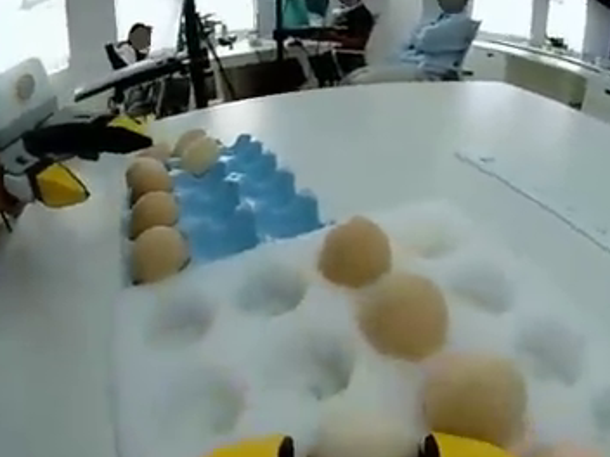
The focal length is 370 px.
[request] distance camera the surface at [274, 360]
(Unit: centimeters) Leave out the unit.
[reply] 15.4
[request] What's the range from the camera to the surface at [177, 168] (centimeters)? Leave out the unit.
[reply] 34.8
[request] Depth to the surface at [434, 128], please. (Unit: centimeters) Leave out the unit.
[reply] 51.1
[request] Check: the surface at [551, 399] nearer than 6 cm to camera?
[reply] No.
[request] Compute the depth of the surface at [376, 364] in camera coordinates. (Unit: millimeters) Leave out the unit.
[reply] 145
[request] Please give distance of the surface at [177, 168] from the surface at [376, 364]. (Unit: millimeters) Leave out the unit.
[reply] 284
